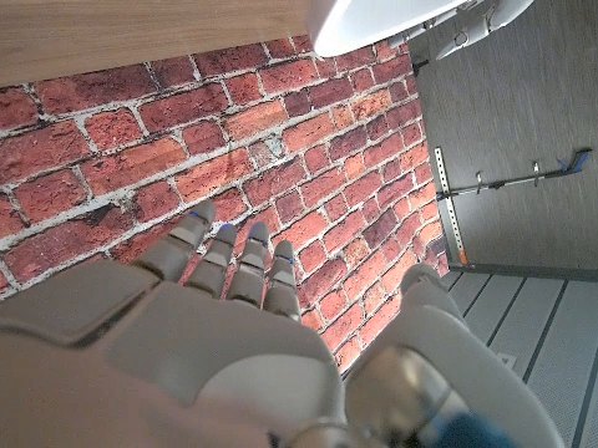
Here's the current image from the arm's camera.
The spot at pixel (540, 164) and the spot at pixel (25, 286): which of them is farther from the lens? the spot at pixel (540, 164)
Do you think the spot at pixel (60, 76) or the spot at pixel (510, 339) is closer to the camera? the spot at pixel (60, 76)
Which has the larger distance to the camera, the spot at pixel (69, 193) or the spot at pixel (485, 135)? the spot at pixel (485, 135)
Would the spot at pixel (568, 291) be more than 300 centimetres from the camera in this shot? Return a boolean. false
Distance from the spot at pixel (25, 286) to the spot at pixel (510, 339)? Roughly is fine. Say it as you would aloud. one hundred ninety-six centimetres
